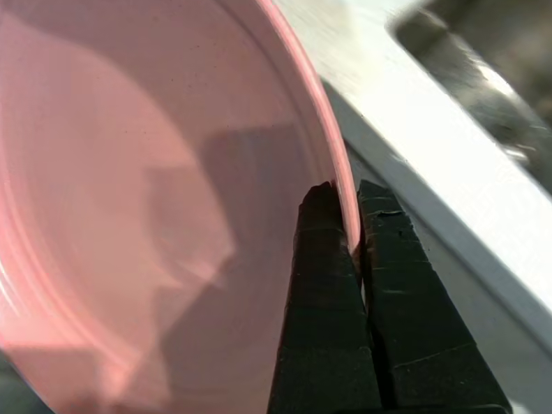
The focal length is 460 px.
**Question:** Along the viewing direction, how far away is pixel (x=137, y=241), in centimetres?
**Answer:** Approximately 20.9 centimetres.

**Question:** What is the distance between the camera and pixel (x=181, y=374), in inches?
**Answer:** Approximately 7.6 inches.

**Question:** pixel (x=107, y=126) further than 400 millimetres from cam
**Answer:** No.

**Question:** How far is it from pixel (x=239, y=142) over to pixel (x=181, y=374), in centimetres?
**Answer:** Approximately 10.1 centimetres.

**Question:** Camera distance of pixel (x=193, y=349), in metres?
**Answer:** Approximately 0.194 metres.

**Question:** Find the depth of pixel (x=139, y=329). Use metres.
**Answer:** Approximately 0.210 metres.

